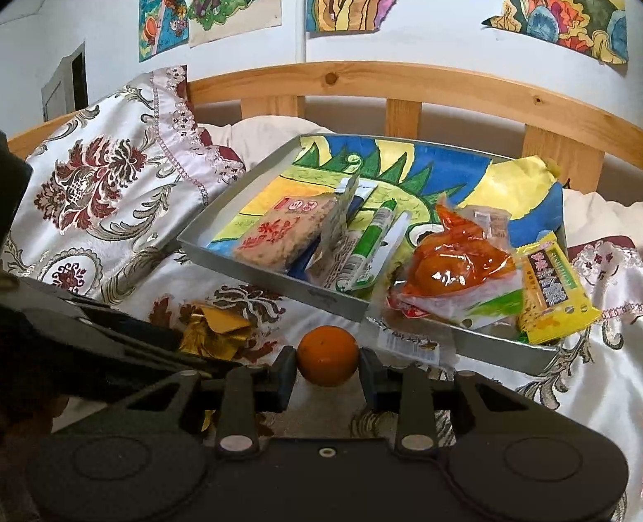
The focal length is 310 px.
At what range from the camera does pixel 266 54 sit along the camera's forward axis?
0.486m

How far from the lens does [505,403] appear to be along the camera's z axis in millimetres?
66

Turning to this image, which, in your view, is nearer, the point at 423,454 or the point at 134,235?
the point at 423,454

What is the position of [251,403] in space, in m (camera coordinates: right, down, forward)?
(-0.018, 0.036, 0.071)

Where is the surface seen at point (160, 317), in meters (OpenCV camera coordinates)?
(-0.138, 0.047, 0.236)

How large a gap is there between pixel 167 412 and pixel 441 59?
0.504 m

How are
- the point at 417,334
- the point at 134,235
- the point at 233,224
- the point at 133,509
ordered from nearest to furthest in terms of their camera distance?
1. the point at 133,509
2. the point at 417,334
3. the point at 134,235
4. the point at 233,224

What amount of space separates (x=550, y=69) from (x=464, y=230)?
368 millimetres

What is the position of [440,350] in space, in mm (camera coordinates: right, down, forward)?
(62, 46, 148)

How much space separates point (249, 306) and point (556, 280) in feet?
0.771

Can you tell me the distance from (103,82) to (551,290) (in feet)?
4.256

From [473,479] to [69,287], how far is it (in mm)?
353

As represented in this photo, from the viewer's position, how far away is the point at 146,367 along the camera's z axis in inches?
3.90

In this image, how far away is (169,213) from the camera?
32.8 cm

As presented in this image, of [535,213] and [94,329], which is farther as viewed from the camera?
[535,213]

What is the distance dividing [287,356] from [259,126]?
1.369 ft

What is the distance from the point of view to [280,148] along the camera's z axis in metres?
0.419

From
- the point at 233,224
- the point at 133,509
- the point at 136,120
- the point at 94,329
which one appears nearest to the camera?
the point at 133,509

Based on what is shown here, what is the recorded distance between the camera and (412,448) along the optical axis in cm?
5.2

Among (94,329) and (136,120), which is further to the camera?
(136,120)

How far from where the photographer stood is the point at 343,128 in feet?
1.439

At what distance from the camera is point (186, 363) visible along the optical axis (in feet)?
0.431

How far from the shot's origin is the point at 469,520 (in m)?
0.031
